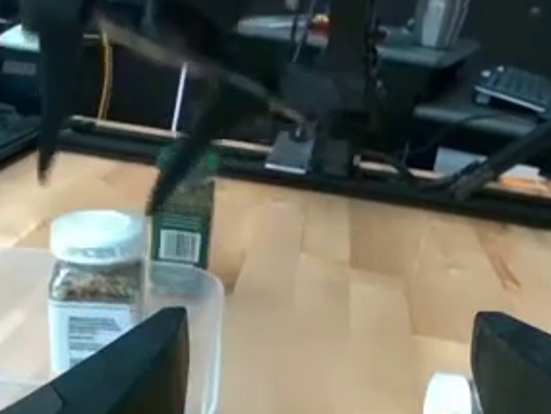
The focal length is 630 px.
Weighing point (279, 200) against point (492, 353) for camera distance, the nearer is point (492, 353).
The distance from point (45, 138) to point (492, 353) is 26.2 cm.
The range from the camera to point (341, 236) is 63.8 cm.
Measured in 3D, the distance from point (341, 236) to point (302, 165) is 17.1 cm.
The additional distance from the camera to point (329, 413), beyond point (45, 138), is 6.4 cm.
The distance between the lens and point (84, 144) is 78.6 cm.
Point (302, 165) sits 78.4 cm from the camera.
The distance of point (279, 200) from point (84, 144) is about 26.5 cm.
